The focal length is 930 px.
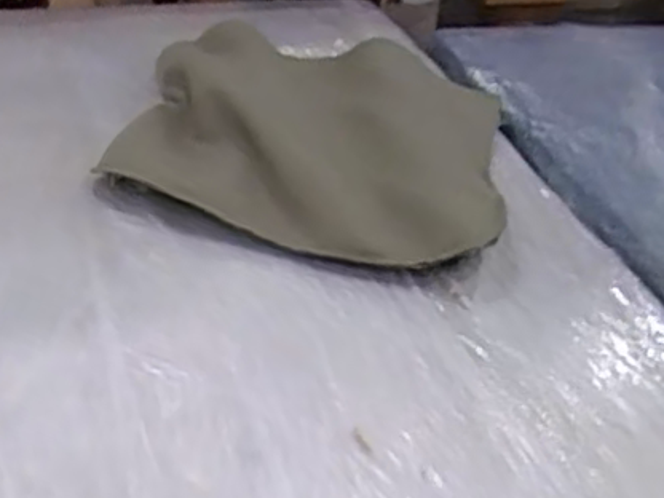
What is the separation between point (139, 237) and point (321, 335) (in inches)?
8.82

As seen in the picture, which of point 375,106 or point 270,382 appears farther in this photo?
point 375,106

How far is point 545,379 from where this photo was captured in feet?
2.430

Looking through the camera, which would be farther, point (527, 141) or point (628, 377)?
point (527, 141)

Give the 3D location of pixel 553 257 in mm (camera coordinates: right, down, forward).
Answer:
(209, 8, 909)

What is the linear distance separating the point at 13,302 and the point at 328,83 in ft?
1.712

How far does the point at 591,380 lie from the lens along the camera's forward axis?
0.736m

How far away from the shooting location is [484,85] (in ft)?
4.118

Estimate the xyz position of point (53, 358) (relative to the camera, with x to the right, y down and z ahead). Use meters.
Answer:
(-0.223, 0.088, 0.733)

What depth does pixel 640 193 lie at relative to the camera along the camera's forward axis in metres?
1.020

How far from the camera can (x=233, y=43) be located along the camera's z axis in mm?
1221

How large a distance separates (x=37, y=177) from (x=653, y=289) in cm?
62.7

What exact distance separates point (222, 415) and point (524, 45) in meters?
0.790

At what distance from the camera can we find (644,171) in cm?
103.1

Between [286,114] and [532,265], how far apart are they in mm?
297

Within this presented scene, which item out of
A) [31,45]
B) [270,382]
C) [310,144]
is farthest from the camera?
[31,45]

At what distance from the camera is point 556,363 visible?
2.484ft

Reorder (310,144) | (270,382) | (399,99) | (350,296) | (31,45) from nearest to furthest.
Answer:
(270,382)
(350,296)
(310,144)
(399,99)
(31,45)

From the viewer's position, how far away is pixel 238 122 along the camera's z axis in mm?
1003

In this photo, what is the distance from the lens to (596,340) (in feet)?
2.540

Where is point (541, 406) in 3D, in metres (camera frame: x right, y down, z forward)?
(0.157, 0.118, 0.717)

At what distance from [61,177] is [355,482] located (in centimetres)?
49.7

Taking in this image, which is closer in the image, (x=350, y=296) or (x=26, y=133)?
(x=350, y=296)
